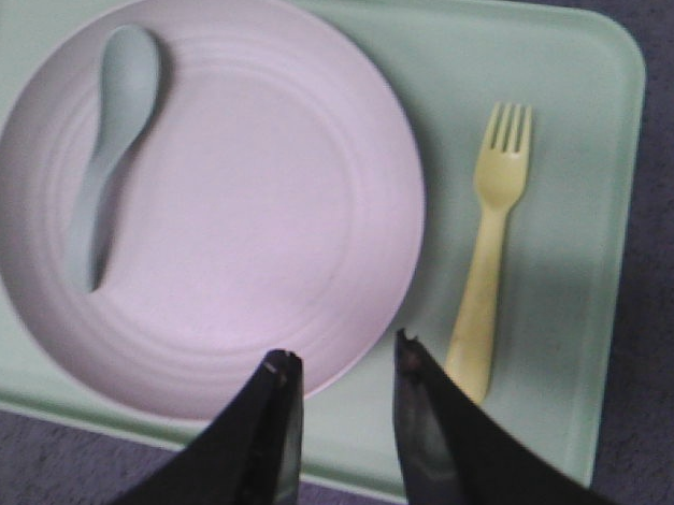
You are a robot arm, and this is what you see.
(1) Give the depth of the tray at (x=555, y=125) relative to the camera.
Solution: 0.275 metres
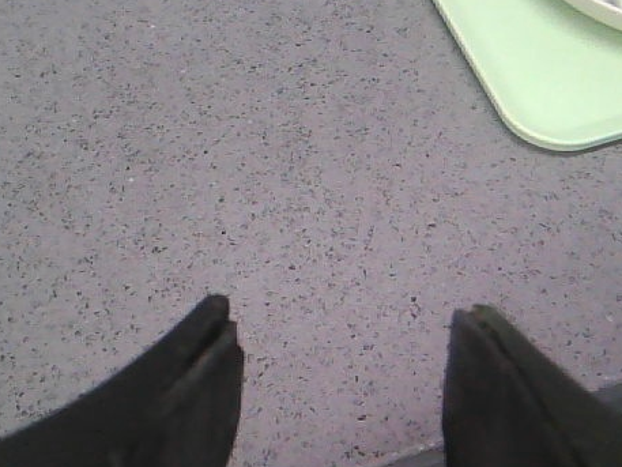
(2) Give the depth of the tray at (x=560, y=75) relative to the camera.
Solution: 0.372 metres
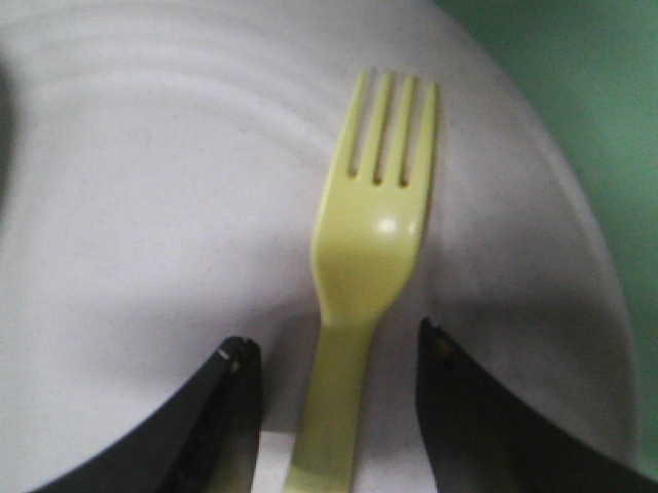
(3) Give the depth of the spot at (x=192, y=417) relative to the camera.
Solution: 0.080 metres
